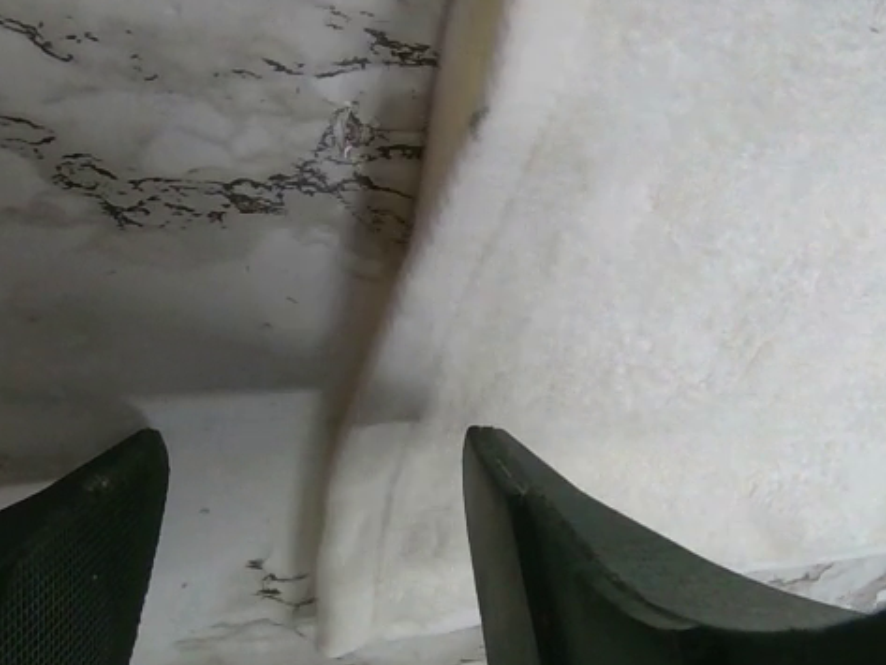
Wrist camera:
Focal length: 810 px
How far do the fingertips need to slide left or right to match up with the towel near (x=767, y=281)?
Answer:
Right: 9.9cm.
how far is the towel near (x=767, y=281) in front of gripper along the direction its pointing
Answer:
4.3cm.
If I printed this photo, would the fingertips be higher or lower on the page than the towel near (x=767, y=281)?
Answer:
Lower.
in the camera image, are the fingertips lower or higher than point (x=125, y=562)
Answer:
Higher.
